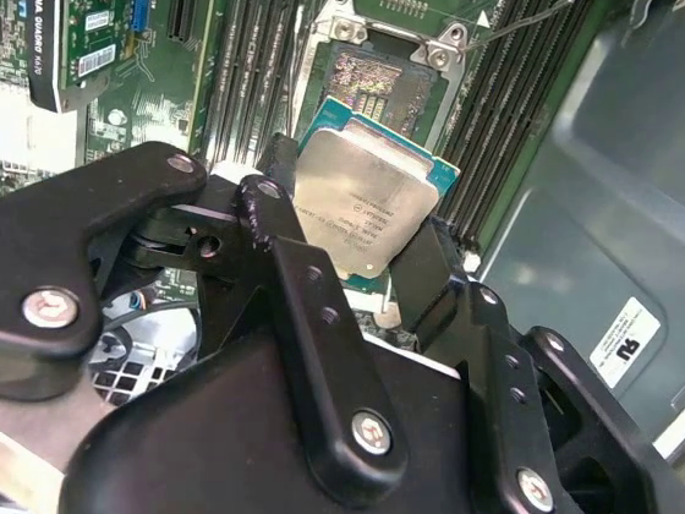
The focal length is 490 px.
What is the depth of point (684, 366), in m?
0.145
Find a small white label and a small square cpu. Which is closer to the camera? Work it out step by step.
Small white label: at (625, 340), depth ≈ 17.0 cm
Small square cpu: at (360, 195), depth ≈ 14.5 cm
Comparison: 14.5 < 17.0
Answer: small square cpu
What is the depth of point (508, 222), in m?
0.267
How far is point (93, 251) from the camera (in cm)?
7.9
